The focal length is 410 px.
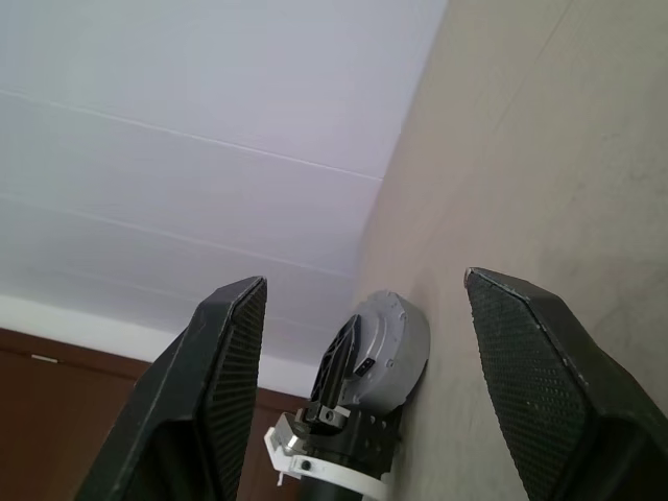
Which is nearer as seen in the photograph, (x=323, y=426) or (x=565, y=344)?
(x=565, y=344)

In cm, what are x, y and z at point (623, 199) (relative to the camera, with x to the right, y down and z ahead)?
(8.5, -1.4, 11.7)

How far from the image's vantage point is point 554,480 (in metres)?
0.06

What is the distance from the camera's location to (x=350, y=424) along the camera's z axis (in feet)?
0.77

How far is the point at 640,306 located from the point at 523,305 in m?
0.05

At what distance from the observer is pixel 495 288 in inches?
3.45

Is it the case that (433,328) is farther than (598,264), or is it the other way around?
(433,328)

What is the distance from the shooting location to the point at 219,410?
6.4cm

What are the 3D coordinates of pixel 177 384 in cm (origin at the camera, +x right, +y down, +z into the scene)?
(-2.3, 2.0, 6.1)

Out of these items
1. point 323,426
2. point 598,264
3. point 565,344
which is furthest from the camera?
point 323,426

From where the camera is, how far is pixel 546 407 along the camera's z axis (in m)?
0.07

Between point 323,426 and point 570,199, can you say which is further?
point 323,426

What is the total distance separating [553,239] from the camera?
14.7 cm

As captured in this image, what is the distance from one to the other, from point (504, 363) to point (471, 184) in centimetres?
18.7

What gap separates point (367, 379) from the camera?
248mm

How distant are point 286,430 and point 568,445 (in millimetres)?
212

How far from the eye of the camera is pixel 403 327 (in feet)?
0.81

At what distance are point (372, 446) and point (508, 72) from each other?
8.97 inches

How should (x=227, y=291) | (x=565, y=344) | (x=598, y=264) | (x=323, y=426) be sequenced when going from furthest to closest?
1. (x=323, y=426)
2. (x=598, y=264)
3. (x=227, y=291)
4. (x=565, y=344)

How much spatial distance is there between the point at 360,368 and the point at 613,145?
0.18m

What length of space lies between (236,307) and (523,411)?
0.06 metres

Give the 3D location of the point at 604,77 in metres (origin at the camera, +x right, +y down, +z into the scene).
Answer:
(0.095, -0.059, 0.140)

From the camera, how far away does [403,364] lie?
24.1 centimetres
